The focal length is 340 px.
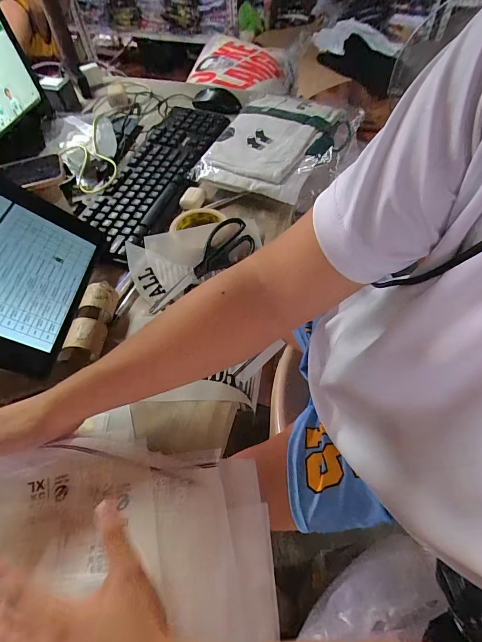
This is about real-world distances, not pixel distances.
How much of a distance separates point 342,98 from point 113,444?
2.342 meters

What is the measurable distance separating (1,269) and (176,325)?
0.264 meters

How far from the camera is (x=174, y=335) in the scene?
296 millimetres

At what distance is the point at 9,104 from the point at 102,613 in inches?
35.02

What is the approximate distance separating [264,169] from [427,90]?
402 mm

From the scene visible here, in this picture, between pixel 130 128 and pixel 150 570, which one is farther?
pixel 130 128

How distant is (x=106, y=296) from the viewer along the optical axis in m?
0.456

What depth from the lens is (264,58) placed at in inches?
44.20

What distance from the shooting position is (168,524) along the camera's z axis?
31.8 cm

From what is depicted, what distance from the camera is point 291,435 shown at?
0.599m

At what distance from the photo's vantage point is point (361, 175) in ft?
0.746

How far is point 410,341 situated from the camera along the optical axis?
0.889 feet

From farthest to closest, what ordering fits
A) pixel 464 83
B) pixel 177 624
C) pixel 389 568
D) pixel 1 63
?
pixel 1 63 > pixel 389 568 > pixel 177 624 > pixel 464 83

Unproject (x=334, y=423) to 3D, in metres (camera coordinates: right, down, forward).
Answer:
(0.133, 0.145, 0.480)

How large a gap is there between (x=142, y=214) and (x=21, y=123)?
43.1 centimetres

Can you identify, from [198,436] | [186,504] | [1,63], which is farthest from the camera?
[1,63]

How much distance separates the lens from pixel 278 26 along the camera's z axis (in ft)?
7.272

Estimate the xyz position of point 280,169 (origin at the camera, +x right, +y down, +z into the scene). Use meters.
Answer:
(0.066, -0.257, 0.575)

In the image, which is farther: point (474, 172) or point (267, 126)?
point (267, 126)

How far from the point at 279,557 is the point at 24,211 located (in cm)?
93.9

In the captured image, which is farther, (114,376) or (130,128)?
(130,128)

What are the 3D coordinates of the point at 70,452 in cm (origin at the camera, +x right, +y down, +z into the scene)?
(-17.5, 13.4, 34.7)

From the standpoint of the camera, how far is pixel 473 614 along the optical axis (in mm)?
476
